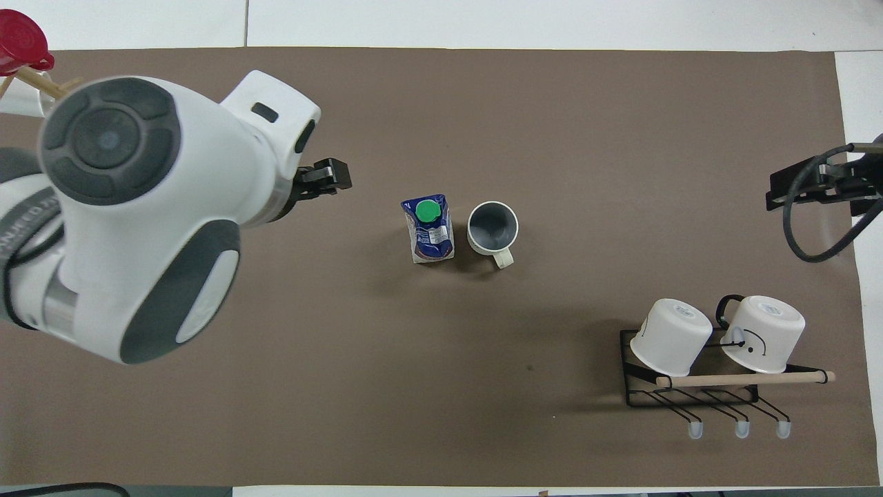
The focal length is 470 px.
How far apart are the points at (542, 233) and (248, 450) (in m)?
0.638
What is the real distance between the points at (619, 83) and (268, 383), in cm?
84.5
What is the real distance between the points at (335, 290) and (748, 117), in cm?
82.9
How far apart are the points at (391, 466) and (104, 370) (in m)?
0.535
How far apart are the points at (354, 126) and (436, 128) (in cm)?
15.2
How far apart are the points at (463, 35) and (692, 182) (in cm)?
51.0
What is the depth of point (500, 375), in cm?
83.6
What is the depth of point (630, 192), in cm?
87.1
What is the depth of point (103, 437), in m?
0.813
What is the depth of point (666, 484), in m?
0.812
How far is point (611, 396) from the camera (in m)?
0.827
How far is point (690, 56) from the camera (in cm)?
88.9
